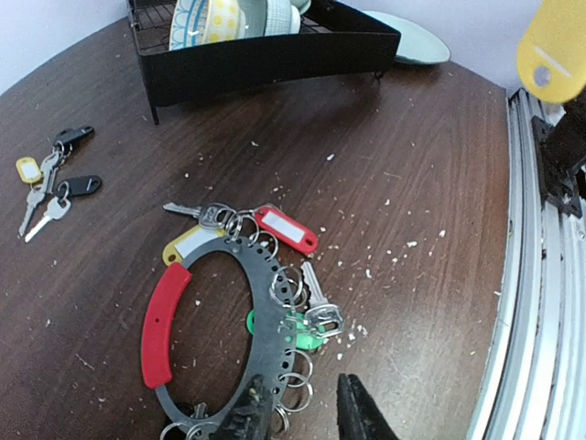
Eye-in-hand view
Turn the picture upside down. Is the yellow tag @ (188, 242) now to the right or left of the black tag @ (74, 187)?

Left.

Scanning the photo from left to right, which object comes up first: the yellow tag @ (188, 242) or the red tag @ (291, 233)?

The yellow tag.

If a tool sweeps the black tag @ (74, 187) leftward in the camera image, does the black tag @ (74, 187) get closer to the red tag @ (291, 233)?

No.

